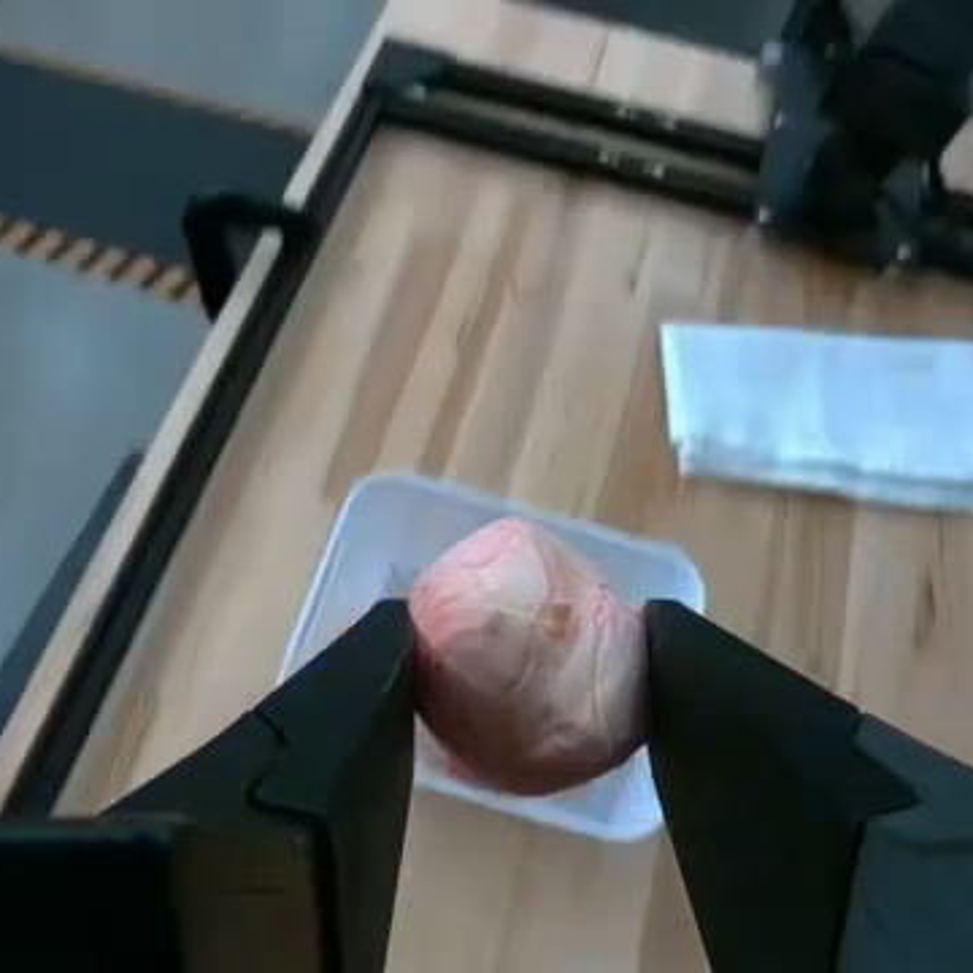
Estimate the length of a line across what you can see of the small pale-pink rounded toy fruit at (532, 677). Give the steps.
Actual size ≈ 3.3 cm
Edge pixels: (516, 519), (544, 793)
Size in pixels = √((544 − 516)² + (793 − 519)²) = 275 px
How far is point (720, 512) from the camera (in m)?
0.57
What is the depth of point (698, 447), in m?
0.57
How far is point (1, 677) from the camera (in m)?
1.36
